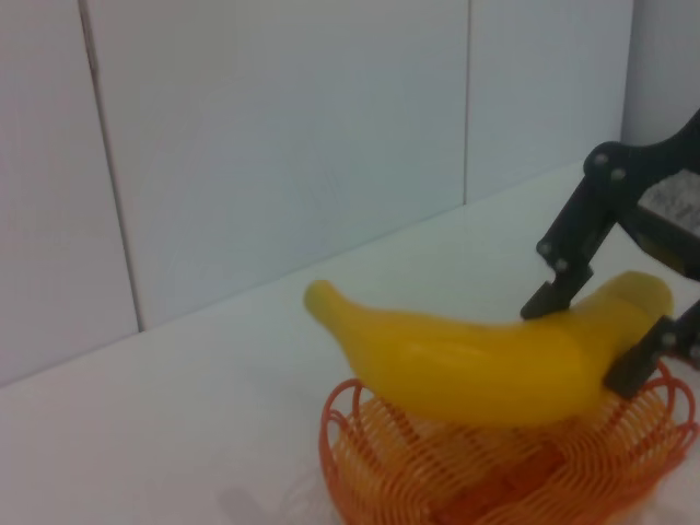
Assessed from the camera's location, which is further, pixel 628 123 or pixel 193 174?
pixel 628 123

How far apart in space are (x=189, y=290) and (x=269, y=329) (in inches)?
2.71

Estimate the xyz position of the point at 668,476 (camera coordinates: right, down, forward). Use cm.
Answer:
(15.5, 10.0, 31.9)

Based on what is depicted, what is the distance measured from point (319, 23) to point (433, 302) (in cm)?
22.7

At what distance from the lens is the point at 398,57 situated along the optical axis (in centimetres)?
57.8

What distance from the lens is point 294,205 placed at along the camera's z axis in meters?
0.54

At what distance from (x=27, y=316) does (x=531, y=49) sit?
0.57m

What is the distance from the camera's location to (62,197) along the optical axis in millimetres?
404

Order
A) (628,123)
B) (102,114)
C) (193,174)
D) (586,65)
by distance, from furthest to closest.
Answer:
(628,123) → (586,65) → (193,174) → (102,114)

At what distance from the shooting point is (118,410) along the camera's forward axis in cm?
38.7

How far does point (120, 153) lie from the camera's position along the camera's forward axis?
42.2 cm

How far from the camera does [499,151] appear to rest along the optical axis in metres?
0.73

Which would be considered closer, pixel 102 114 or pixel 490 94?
pixel 102 114

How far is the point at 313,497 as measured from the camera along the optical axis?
0.31 m

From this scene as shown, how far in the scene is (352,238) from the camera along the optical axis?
1.967ft

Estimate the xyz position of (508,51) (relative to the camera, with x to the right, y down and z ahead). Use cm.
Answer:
(17.1, -22.1, 69.3)

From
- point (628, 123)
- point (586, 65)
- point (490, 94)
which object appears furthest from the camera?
point (628, 123)

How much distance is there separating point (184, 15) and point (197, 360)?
0.724 feet

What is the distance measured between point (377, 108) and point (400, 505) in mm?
370

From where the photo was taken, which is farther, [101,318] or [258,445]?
[101,318]

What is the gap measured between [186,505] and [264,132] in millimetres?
279

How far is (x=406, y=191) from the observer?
2.088ft

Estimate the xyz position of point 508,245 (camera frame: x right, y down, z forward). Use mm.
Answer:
(149, -18, 600)
